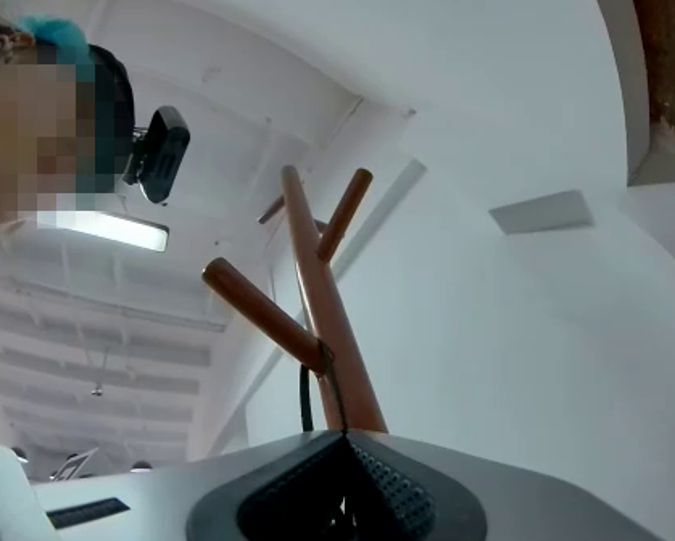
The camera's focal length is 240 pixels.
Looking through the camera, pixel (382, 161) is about 111 centimetres away.
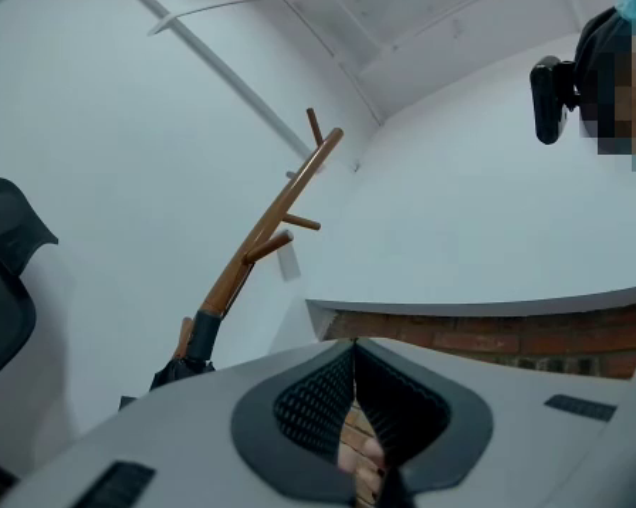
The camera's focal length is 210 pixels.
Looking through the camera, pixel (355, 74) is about 143 centimetres away.
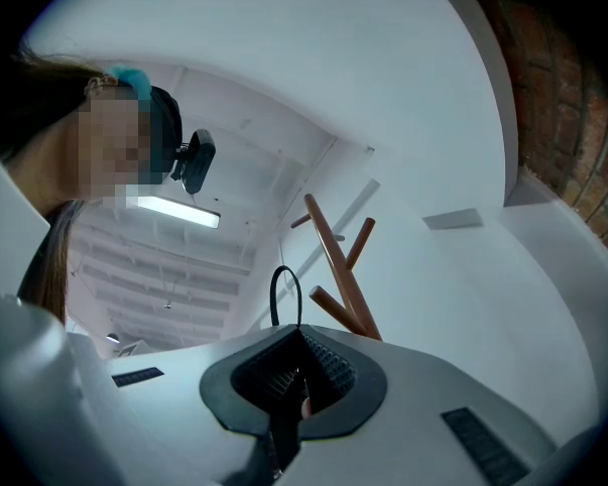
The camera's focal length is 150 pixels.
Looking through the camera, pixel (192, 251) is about 240 centimetres away.
